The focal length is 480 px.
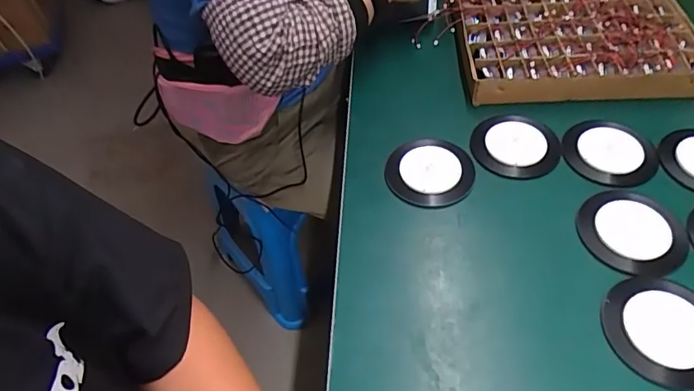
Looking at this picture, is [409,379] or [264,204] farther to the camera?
[264,204]

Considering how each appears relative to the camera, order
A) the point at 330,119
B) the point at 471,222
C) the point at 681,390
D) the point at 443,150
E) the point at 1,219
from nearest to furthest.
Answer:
1. the point at 1,219
2. the point at 681,390
3. the point at 471,222
4. the point at 443,150
5. the point at 330,119

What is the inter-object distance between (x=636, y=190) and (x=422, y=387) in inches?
12.55

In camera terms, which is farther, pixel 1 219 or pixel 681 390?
pixel 681 390

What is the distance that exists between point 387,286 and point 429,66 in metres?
0.35

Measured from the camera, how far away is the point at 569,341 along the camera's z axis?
1.379ft

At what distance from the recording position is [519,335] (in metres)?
0.43

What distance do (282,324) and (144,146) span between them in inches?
41.65

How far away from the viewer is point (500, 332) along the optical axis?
429 mm

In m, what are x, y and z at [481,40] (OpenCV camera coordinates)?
(0.184, -0.211, 0.652)

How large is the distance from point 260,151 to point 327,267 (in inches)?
13.52

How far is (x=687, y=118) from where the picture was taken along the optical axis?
1.972 ft

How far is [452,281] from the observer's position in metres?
0.47

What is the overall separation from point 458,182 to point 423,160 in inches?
1.87

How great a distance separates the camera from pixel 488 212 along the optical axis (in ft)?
1.68

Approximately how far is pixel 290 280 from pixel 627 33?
0.80 meters

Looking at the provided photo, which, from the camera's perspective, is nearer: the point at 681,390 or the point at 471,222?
the point at 681,390

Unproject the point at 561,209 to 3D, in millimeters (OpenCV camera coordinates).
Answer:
(227, 14, 504)

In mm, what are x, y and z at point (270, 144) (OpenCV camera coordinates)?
(-128, -85, 803)

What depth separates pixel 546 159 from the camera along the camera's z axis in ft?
1.80

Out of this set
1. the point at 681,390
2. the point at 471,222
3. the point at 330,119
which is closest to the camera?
the point at 681,390

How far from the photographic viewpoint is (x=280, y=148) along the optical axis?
802 mm

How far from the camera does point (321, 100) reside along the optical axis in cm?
84.8
